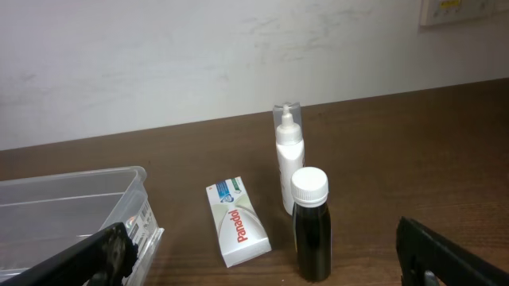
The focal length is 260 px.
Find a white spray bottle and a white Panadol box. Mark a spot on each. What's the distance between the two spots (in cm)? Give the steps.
White spray bottle: pixel (289, 159), depth ≈ 27.7 cm
White Panadol box: pixel (237, 221), depth ≈ 29.9 cm
Gap across the image ≈ 9.3 cm
Depth gap = 29.9 − 27.7 = 2.2 cm
Distance = √(gap across the image² + depth gap²) = √(9.3² + 2.2²) = 9.6 cm
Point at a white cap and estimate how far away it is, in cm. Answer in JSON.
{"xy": [309, 187], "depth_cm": 20.3}
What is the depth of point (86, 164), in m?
0.543
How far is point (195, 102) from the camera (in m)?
0.633
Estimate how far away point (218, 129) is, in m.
0.588
